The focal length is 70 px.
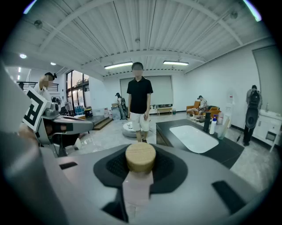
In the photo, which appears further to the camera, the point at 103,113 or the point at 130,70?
the point at 103,113

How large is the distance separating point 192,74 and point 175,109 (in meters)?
2.303

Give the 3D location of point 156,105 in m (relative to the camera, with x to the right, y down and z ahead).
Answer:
(0.927, -0.350, 3.982)

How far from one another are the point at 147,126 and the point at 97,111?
4114 mm

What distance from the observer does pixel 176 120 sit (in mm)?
822

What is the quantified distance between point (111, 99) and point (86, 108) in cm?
210.9

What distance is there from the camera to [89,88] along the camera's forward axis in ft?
12.570

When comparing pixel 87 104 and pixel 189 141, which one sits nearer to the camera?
pixel 189 141

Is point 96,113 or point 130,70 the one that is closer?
point 130,70

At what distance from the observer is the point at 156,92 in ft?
12.892

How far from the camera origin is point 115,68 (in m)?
2.871

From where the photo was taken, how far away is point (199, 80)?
2.499 m

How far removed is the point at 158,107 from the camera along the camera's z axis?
396.9 cm

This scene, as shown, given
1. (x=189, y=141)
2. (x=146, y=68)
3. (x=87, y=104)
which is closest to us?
(x=189, y=141)

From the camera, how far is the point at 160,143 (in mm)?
696

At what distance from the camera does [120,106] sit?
3.434 meters

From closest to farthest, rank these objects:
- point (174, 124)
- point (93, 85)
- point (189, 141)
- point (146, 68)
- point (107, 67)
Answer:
point (189, 141)
point (174, 124)
point (107, 67)
point (146, 68)
point (93, 85)

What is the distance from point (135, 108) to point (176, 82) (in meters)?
3.704

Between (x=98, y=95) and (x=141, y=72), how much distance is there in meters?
4.080

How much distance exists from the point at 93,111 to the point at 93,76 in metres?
2.392

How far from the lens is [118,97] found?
10.914 feet

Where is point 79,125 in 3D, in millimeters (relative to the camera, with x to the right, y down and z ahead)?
(-144, 34, 121)

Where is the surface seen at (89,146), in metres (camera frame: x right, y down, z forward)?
(-1.355, 0.928, 1.339)
